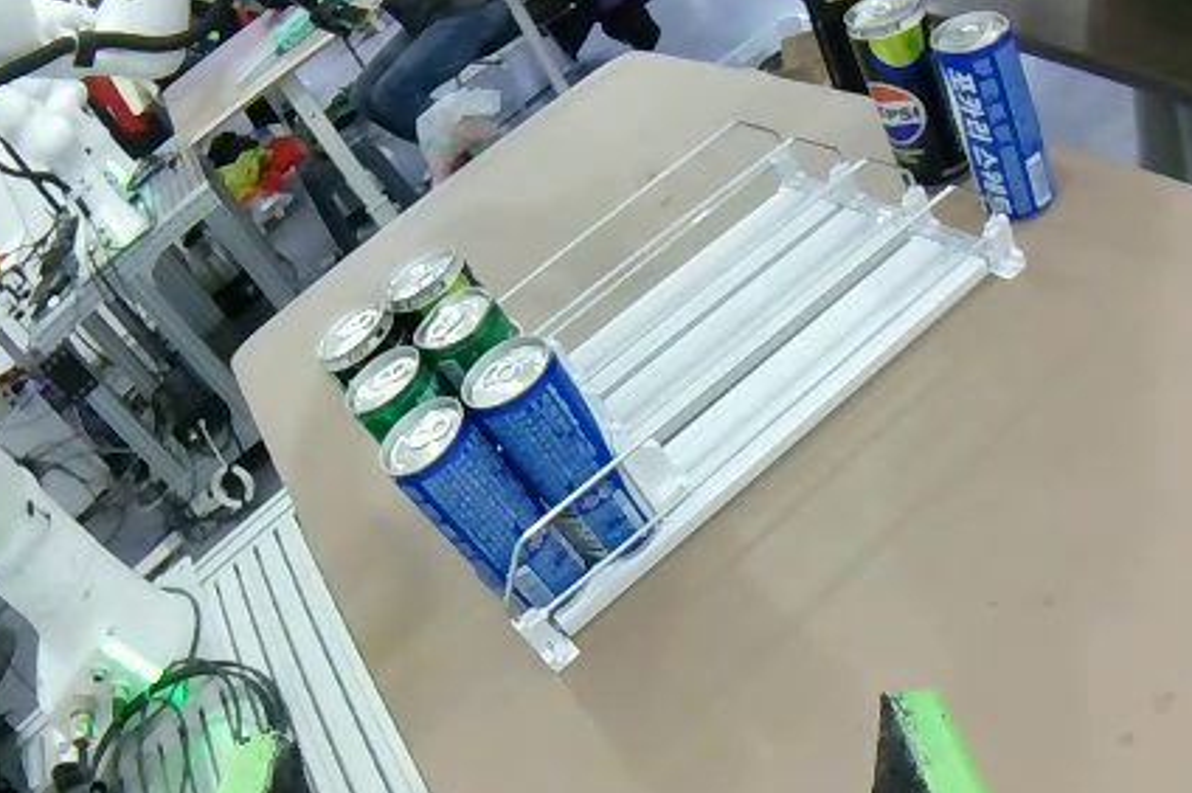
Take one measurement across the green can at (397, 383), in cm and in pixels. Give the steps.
Actual size ≈ 4.8 cm
Opposite edges: (355, 416), (425, 363)
Size in pixels = sqrt((425 - 355)^2 + (416 - 363)^2) = 88 px
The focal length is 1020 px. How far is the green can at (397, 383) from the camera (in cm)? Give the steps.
Distance from the camera = focal length * actual size / size in pixels = 1020 * 4.8 / 88 = 55.6 cm
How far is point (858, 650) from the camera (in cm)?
47.7
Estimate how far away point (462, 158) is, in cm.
238.1
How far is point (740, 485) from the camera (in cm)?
58.5
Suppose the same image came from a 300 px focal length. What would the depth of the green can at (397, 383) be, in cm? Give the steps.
Distance from the camera = focal length * actual size / size in pixels = 300 * 4.8 / 88 = 16.4 cm
